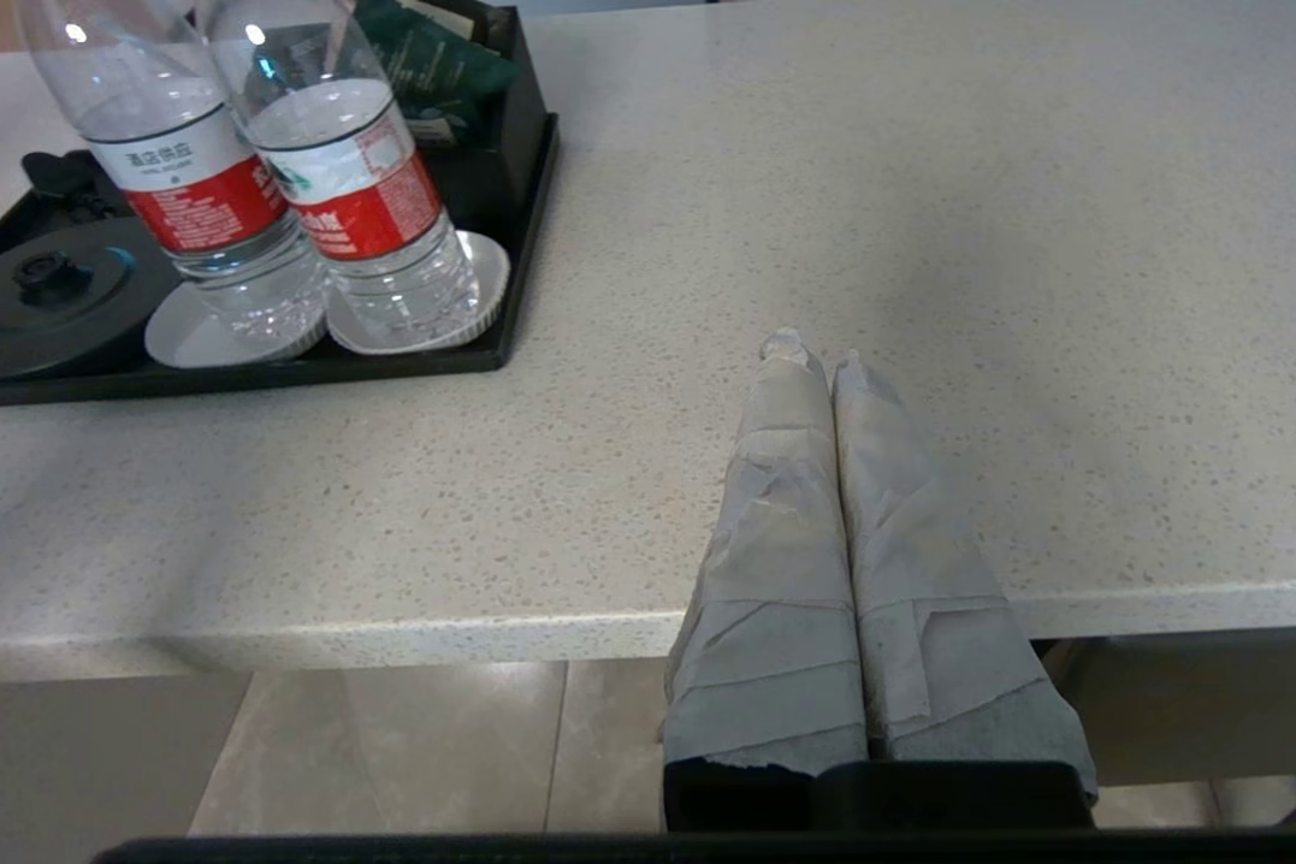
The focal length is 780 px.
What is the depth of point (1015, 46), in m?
0.540
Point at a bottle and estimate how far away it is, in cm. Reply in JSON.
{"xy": [311, 94], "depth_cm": 30.7}
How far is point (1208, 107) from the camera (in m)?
0.475
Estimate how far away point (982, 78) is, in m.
0.512
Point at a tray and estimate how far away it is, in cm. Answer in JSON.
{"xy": [327, 365], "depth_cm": 35.2}
